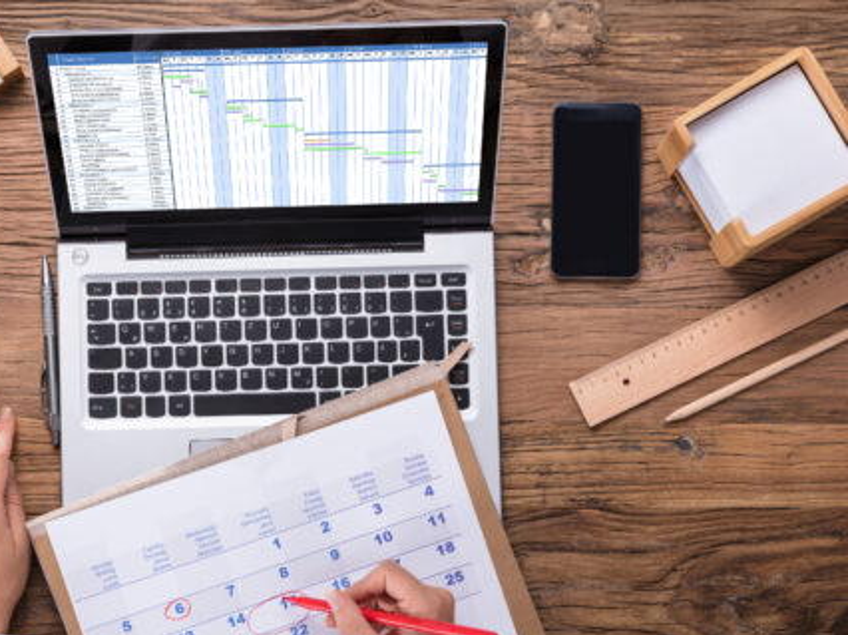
How far do you reckon the laptop keyboard seen at <265, 341> is from the smartphone seen at <596, 192>? 27.6 cm.
Judging from the image, how far is the laptop seen at <263, 229> from the red pen seen at <407, 622>? 30.9 cm.
Compute the depth of the laptop keyboard seen at <265, 341> in camera coordinates. 107.2 cm.
How far is the surface at <823, 385> away from the surface at <343, 387>? 36.3 cm.
What's the straight distance from the surface at <64, 235> over to the surface at <68, 371>? 10.3 cm.
